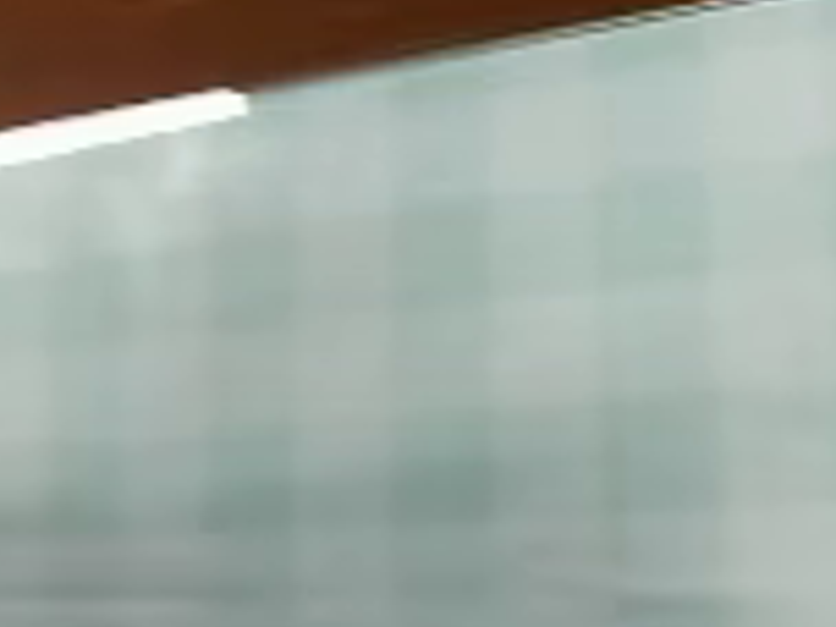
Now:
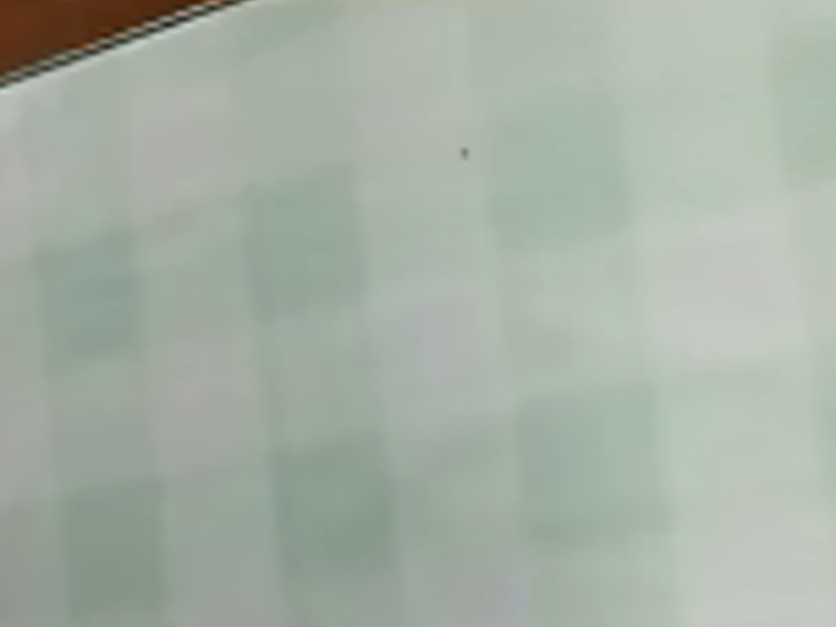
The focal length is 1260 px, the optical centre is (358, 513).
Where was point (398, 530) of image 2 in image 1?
[715, 460]
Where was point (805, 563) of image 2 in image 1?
out of view
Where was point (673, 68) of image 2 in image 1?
out of view
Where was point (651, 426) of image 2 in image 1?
out of view
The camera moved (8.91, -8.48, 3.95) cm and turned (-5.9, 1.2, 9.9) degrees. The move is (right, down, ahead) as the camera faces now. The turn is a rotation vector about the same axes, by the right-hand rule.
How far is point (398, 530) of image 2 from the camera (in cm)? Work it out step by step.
In image 1: (715, 460)
Lens distortion: small
With the camera's turn undone = (715, 460) rotated by (5.9, -1.2, -9.9) degrees = (665, 271)
Shift in x = 665 - 398 = 267 px
Pixels from centre = 665 - 358 = 307 px
Depth = (focal length × move right - pixels from centre × move ahead) / shift = (1260 × 8.91 - 307 × 3.95) / 267 = (11226.6 - 1212.65) / 267 = 10013.95 / 267 = 37.5 cm
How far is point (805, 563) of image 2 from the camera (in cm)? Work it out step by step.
In image 1: out of view, so can't triangulate
Depth by eye ≈ 33.0 cm
